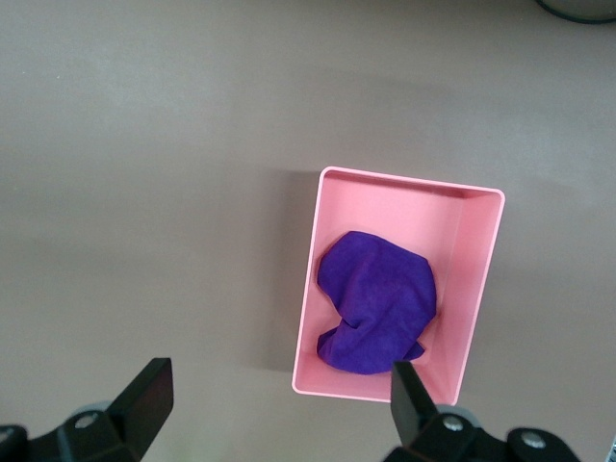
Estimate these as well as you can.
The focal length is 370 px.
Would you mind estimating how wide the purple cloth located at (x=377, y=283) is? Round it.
0.16 meters
